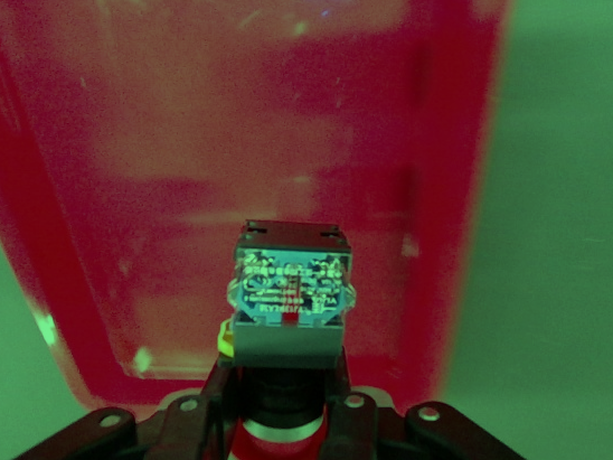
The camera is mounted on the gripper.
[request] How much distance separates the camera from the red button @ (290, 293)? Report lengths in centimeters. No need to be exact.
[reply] 13
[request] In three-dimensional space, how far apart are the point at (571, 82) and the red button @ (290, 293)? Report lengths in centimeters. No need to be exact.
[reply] 19
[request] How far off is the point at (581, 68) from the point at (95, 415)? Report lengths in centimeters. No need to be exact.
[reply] 25
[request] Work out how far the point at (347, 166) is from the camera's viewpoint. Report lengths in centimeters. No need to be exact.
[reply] 24
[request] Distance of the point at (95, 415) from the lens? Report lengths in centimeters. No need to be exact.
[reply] 11
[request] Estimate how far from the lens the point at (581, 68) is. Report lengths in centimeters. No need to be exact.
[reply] 21
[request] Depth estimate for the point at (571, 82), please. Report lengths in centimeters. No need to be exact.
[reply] 21
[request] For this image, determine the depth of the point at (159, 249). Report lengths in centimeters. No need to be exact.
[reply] 28
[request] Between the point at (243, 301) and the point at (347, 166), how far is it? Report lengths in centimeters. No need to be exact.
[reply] 13
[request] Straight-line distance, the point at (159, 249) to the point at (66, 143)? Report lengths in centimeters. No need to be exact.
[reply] 8
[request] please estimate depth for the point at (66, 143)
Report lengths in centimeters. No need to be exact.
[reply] 24
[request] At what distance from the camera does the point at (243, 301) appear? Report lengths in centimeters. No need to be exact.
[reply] 13
